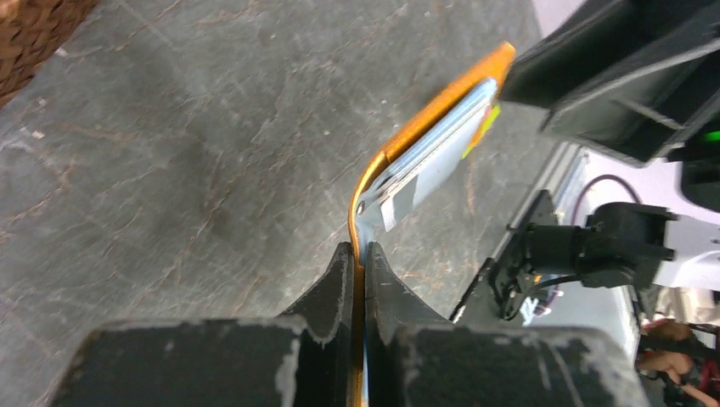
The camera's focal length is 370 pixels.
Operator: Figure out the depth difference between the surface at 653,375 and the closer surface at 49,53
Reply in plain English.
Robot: Roughly 2794 millimeters.
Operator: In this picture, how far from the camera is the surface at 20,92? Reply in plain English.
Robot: Roughly 164 millimeters.
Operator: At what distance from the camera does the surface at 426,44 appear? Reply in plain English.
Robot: It's 367 millimeters away.
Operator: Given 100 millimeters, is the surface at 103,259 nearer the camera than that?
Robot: no
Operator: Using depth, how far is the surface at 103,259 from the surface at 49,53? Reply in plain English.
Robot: 98 millimeters or so.
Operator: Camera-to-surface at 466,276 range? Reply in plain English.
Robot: The surface at 466,276 sits about 396 millimeters away.
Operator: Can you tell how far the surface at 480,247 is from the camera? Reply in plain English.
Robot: It's roughly 416 millimeters from the lens.
